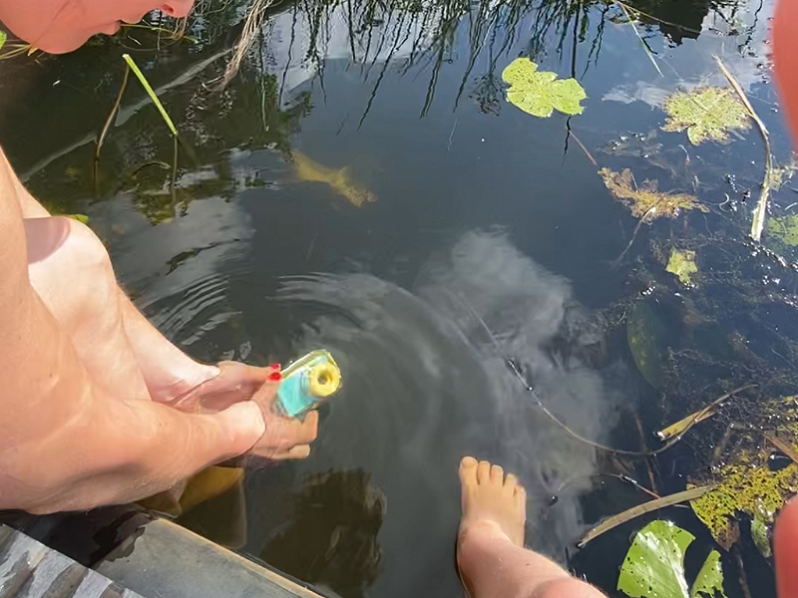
* **estimated 3D distance, the surface at (x=452, y=16) to the floating leaf at (x=647, y=196):** 2 ft
* **far object the floating leaf at (x=647, y=196) vs the surface at (x=452, y=16):** the surface at (x=452, y=16)
* **range to the surface at (x=752, y=267):** 6 ft
* **the surface at (x=578, y=183) depth from viewpoint:** 7 ft
* **the surface at (x=637, y=269) camera depth:** 6 ft
